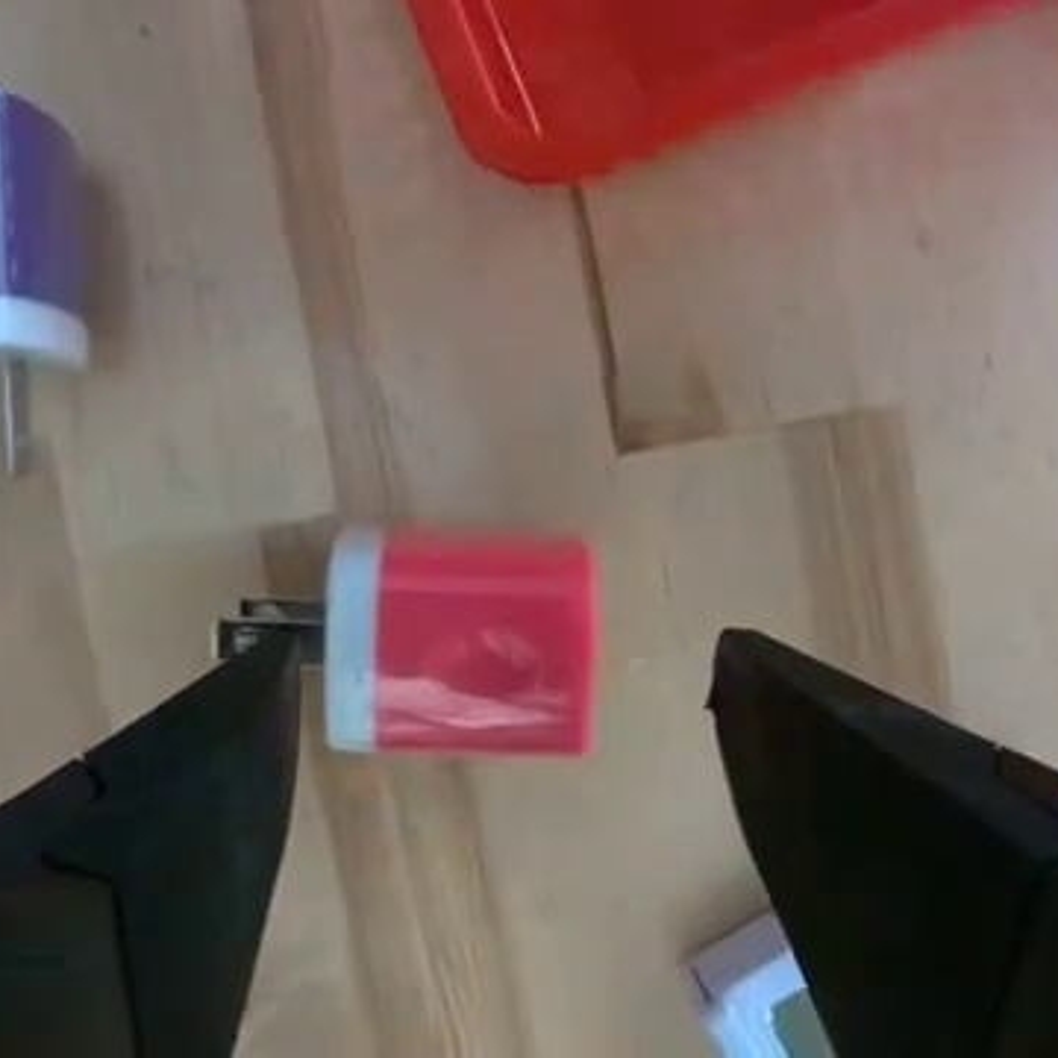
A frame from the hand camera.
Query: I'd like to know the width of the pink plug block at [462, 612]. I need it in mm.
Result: 35
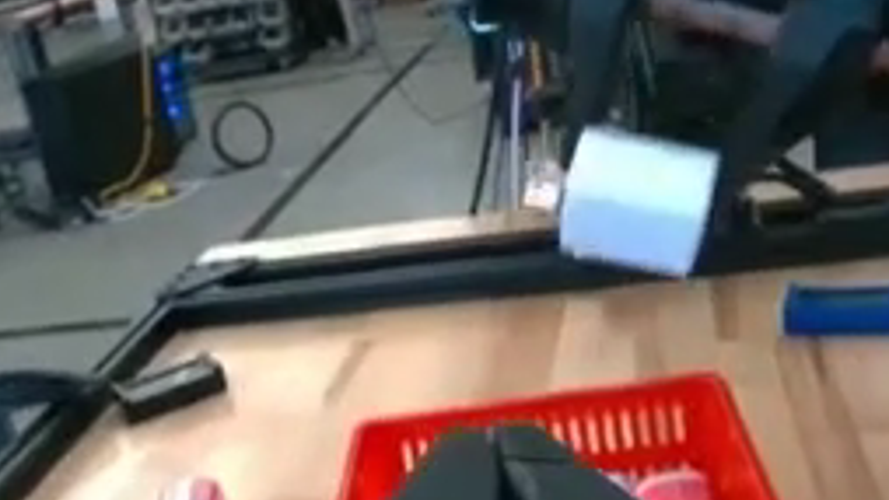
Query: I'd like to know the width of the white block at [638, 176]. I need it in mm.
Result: 45
